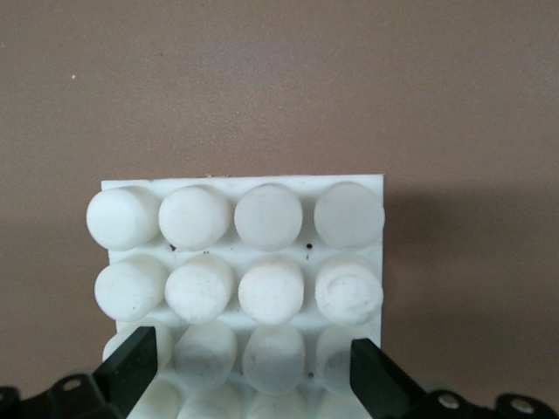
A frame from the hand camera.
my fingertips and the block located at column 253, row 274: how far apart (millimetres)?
45mm
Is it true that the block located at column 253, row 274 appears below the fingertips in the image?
no
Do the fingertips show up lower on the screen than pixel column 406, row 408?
no
